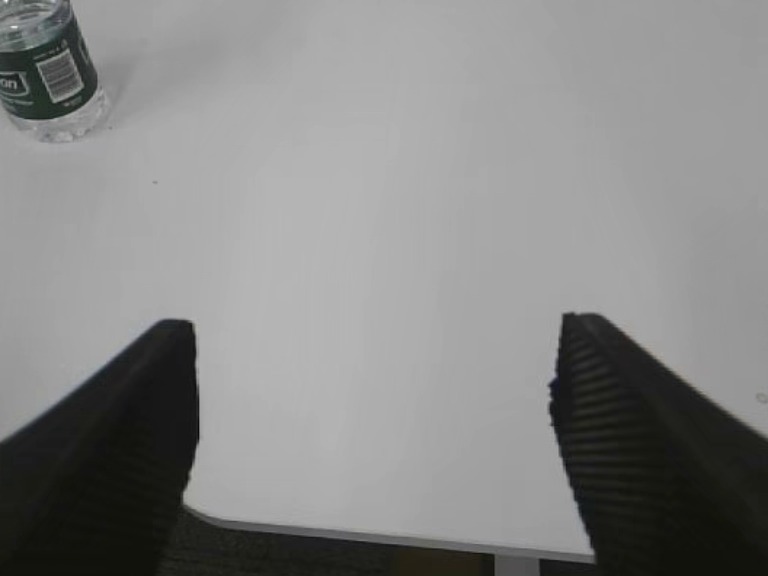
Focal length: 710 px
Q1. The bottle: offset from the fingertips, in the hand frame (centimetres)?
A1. Approximately 18.1cm to the left, 0.4cm up and 28.8cm forward.

